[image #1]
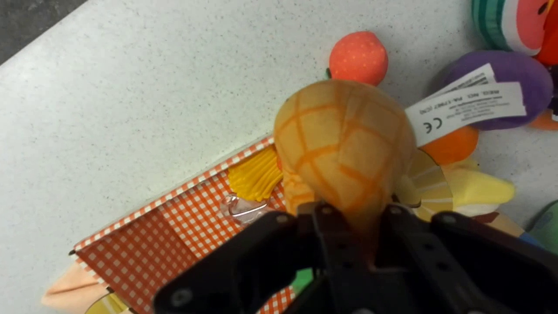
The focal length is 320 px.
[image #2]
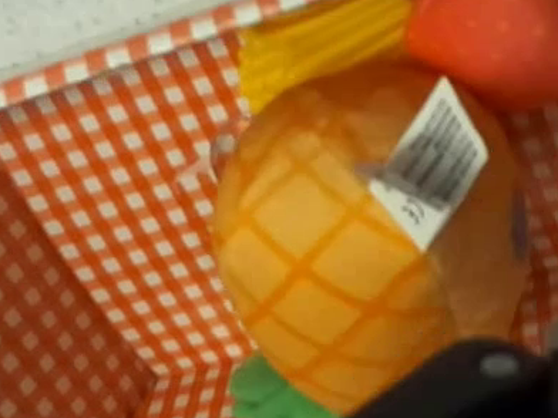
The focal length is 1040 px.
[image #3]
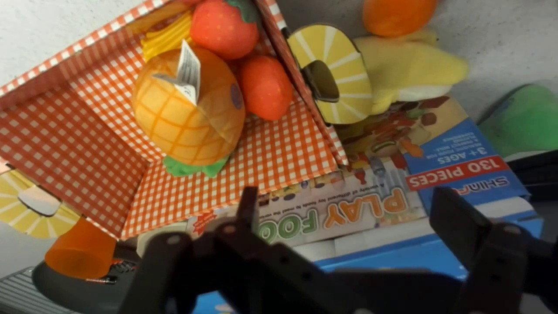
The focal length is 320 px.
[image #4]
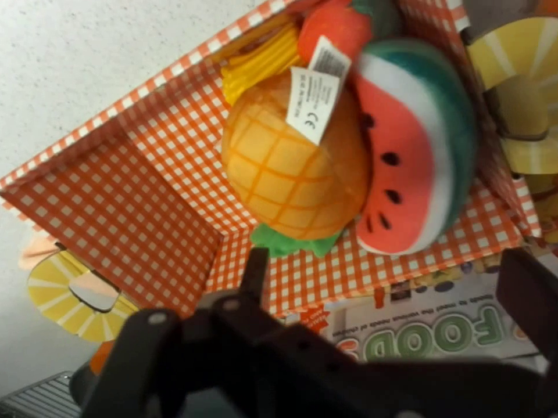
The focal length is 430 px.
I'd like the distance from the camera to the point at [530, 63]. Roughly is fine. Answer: 16 centimeters
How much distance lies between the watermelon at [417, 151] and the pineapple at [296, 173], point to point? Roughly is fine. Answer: 6 centimeters
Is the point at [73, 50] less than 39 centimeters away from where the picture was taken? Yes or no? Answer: Yes
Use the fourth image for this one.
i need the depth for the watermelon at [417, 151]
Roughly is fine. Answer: 20 centimeters
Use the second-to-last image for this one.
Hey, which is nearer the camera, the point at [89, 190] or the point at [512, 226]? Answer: The point at [512, 226]
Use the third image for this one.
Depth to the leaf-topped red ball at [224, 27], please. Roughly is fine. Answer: 24 centimeters
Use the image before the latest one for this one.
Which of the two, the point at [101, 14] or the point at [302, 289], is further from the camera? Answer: The point at [101, 14]
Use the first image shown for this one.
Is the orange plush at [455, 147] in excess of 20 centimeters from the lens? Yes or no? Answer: Yes
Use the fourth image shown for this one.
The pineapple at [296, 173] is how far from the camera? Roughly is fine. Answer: 21 centimeters
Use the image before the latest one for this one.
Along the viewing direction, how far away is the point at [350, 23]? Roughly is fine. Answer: 29 centimeters
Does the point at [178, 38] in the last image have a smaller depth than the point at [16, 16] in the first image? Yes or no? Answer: Yes
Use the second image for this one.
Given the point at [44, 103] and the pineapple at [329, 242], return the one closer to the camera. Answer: The pineapple at [329, 242]
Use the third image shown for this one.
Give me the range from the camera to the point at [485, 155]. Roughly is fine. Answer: 24 centimeters
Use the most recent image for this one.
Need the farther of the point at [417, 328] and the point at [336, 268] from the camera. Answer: The point at [336, 268]
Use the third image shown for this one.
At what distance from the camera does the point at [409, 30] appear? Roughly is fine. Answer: 26 centimeters
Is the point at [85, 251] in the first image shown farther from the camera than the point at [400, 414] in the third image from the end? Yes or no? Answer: Yes
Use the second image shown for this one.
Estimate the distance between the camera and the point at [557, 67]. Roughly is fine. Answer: 27 centimeters
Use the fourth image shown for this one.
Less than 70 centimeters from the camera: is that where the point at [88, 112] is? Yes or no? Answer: Yes
